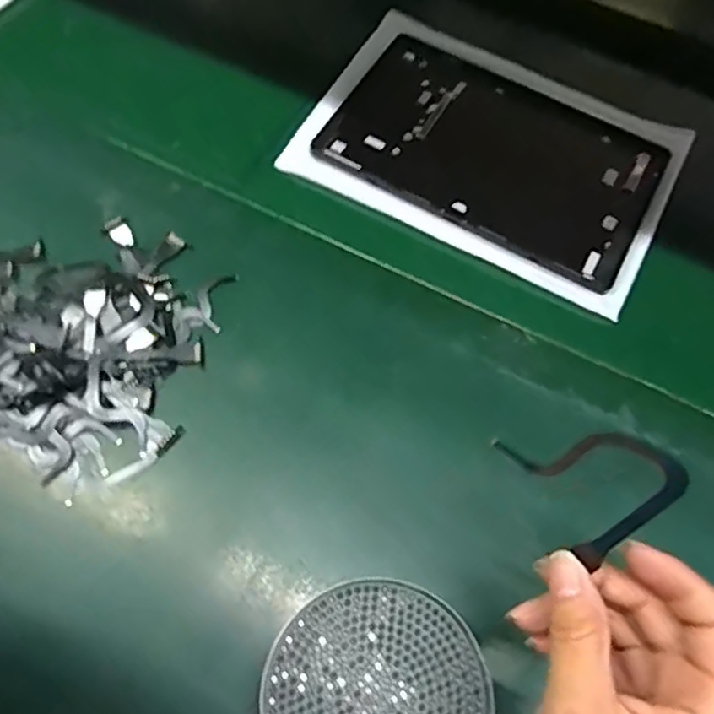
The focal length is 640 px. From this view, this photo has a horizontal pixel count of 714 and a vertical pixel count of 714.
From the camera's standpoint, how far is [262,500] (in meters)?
0.381

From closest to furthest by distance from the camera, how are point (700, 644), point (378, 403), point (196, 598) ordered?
point (700, 644) < point (196, 598) < point (378, 403)

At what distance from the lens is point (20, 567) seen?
34.3cm

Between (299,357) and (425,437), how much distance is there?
9.5cm

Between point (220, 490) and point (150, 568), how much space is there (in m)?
0.058

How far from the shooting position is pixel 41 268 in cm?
41.7

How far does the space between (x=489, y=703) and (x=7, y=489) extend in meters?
0.287

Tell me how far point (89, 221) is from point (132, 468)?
179mm

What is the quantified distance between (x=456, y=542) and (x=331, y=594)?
8.2 centimetres

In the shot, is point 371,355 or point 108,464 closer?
point 108,464

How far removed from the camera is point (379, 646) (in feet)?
1.067

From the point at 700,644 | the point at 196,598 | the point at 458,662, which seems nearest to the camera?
the point at 700,644

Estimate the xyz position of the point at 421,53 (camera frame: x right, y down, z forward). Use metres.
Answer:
(0.054, -0.255, 0.548)

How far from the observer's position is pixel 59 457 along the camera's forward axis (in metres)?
0.365

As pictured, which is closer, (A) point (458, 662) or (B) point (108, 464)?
(A) point (458, 662)

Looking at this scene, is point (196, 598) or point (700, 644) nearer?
point (700, 644)

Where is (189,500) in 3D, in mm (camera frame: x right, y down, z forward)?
(-99, 85, 373)

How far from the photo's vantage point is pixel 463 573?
363 mm

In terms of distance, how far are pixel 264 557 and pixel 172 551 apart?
5.3cm

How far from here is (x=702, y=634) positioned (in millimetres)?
223

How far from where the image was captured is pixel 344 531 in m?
0.379

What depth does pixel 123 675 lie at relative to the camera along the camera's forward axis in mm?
338

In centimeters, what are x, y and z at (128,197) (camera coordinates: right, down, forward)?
(-16.0, -11.1, 45.1)
